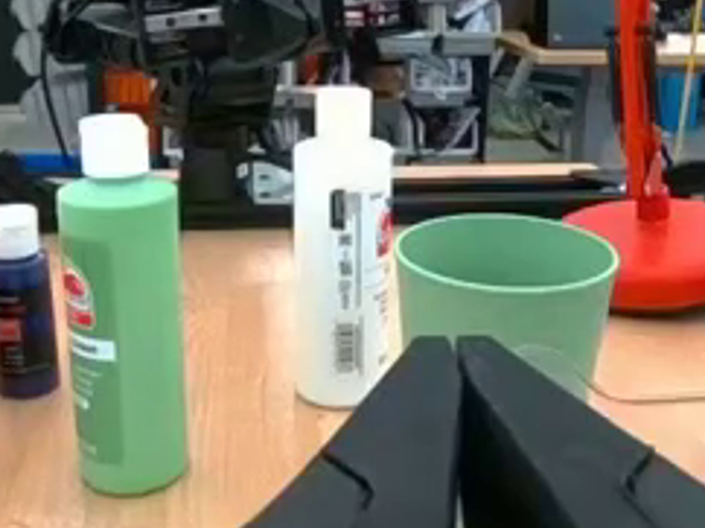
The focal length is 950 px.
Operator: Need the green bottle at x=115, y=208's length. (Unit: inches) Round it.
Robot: 6
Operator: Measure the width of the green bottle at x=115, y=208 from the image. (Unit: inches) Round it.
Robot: 2
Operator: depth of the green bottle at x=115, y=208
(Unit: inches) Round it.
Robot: 15
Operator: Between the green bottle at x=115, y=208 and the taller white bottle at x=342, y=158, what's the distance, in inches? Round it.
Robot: 5
